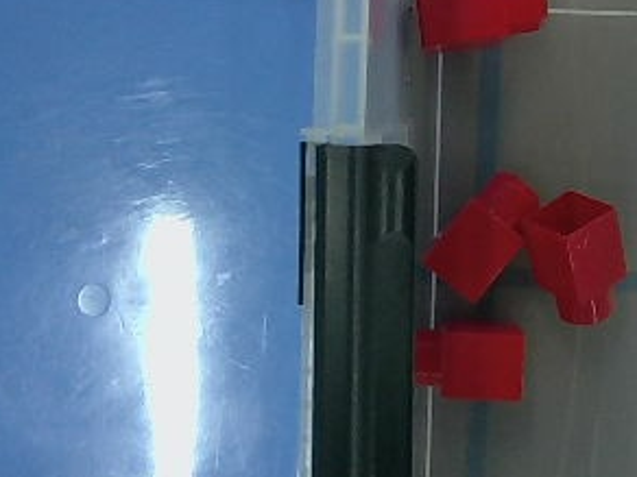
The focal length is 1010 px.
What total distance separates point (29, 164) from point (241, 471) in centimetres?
18.0

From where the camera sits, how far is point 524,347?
0.453m

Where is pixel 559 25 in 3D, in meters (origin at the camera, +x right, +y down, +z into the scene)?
(0.114, -0.102, 0.471)

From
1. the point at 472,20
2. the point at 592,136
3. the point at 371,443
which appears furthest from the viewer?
the point at 592,136

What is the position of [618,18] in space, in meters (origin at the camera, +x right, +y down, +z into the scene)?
(0.142, -0.105, 0.469)

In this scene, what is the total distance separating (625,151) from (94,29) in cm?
25.9

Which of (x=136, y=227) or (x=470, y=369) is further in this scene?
(x=136, y=227)

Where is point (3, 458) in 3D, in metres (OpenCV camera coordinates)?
(-0.152, 0.107, 0.509)

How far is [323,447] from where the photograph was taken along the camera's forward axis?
31.9 cm

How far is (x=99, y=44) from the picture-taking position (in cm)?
48.7

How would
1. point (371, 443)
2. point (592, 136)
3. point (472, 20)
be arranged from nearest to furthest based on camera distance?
point (371, 443) → point (472, 20) → point (592, 136)

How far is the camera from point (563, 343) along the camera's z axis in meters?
0.486

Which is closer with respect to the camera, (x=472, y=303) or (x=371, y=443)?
(x=371, y=443)

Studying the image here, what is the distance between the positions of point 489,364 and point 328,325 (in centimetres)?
16.0

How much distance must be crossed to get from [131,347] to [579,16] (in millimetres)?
267

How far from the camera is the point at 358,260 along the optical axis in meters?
0.314

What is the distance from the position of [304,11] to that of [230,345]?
6.46 inches

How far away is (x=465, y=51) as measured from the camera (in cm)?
47.4

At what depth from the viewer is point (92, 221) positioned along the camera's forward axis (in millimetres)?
495

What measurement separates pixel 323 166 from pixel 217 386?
217 millimetres

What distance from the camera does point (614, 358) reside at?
485 mm

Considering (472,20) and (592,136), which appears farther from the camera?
(592,136)

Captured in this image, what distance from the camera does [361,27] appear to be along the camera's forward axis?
0.313 meters
